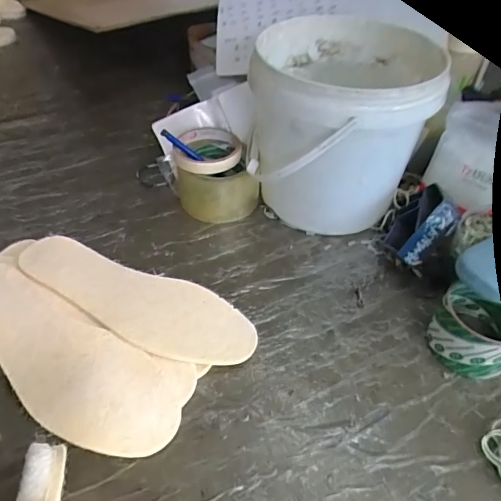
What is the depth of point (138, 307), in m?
0.454
